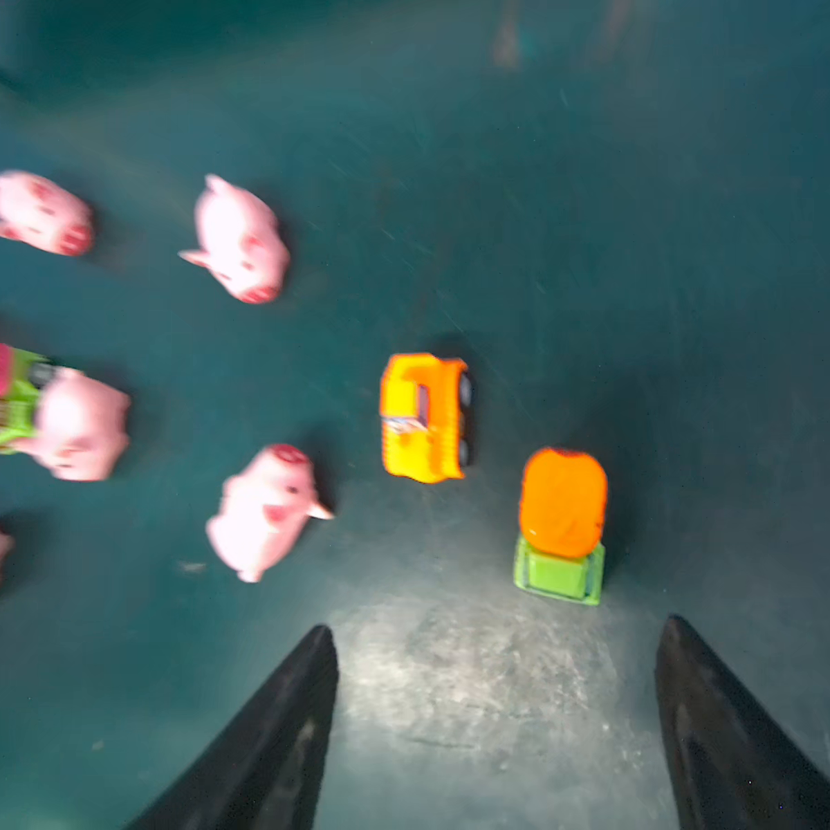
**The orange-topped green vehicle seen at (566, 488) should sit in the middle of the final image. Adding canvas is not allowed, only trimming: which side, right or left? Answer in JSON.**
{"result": "left"}

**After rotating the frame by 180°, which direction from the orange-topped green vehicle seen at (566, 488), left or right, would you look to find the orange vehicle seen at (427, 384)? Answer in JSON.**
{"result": "right"}

